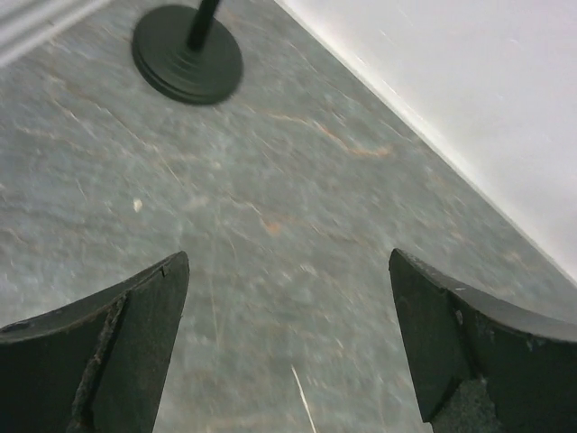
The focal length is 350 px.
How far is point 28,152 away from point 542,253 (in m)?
0.707

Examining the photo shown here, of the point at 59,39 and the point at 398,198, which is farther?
the point at 398,198

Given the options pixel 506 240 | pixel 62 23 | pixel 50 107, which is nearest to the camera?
pixel 50 107

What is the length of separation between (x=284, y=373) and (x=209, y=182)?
7.44 inches

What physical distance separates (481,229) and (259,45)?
40.3 centimetres

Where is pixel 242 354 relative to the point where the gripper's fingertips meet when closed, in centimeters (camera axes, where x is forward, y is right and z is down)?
(15.6, -4.3, 10.0)

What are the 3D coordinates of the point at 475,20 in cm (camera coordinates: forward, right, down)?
(40.5, 21.1, -22.9)

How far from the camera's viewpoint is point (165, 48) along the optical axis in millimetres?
338

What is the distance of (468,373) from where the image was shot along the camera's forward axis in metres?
0.084

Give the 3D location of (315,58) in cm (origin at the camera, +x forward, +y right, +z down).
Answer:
(46.0, 2.9, -20.9)

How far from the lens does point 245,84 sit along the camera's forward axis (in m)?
0.393

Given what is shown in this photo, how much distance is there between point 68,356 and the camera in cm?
6.9

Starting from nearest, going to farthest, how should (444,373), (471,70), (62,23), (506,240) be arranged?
(444,373) < (62,23) < (471,70) < (506,240)

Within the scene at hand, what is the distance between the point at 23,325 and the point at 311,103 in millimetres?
398

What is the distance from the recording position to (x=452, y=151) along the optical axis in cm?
54.3

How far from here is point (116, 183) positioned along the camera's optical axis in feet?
0.976

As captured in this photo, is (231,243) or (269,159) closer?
(231,243)

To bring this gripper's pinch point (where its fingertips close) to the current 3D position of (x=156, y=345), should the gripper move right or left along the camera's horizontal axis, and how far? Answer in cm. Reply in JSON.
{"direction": "left", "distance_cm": 4.3}

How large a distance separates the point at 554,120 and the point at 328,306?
38.1 cm

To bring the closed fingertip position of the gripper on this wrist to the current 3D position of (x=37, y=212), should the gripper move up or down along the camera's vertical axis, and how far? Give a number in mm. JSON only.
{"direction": "up", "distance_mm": 23}

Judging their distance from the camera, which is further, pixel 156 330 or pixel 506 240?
pixel 506 240

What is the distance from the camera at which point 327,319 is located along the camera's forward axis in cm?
35.5

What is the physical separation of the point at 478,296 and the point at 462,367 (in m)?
0.020

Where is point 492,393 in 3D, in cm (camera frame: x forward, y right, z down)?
(7.4, 4.2, 3.7)

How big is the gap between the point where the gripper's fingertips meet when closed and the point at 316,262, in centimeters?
22.2

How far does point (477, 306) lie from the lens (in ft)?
0.288

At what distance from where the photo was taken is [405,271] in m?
0.129
